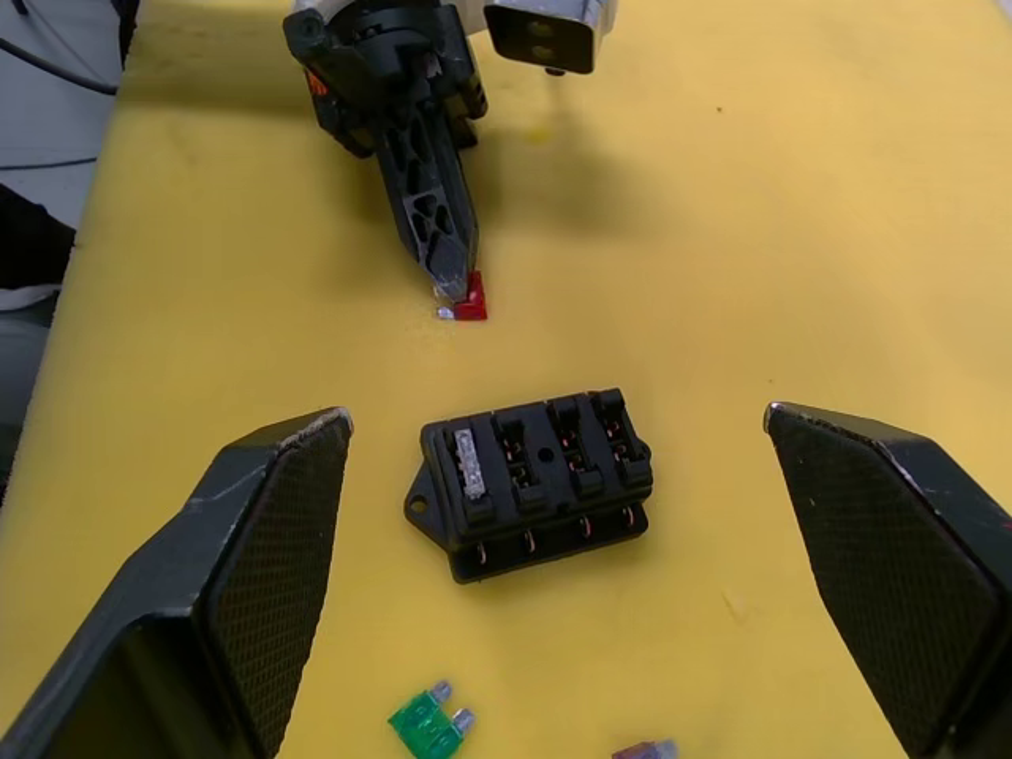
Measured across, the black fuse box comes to 4.6 cm.
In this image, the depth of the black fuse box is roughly 17.9 cm.
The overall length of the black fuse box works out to 7.6 cm.
